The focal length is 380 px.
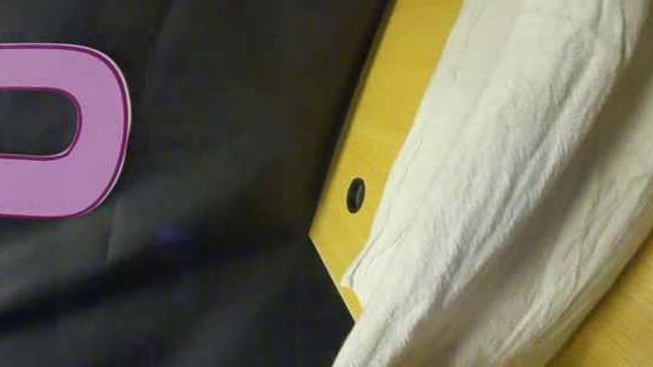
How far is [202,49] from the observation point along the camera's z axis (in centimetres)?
44.3

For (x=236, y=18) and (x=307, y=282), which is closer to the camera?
(x=236, y=18)

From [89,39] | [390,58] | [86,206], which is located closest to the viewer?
[89,39]

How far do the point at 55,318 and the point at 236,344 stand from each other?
0.999ft

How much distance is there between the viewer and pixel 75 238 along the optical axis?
1.422 ft

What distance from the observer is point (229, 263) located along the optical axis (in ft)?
1.818

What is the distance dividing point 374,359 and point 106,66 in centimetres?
46.6

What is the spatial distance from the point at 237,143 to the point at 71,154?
9.08 inches

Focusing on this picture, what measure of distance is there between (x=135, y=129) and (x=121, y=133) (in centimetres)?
1.9

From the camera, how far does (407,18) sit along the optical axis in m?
0.501

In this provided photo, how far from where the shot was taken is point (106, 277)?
1.518ft

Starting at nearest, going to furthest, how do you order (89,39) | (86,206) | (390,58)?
(89,39), (86,206), (390,58)

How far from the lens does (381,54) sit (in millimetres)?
540

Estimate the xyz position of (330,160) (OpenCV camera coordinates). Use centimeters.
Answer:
(0.6, -4.3, 59.7)

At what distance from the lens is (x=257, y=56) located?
48.0 cm

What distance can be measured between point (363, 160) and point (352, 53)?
191mm

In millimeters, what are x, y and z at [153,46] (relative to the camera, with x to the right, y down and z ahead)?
(-215, -208, 411)

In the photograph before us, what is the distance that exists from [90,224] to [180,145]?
0.177 m

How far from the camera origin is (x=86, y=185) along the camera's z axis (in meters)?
0.426

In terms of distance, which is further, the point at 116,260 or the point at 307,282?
the point at 307,282

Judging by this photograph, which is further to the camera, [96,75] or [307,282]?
[307,282]

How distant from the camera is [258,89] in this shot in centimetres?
49.8

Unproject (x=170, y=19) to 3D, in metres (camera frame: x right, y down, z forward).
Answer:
(-0.195, -0.249, 0.408)
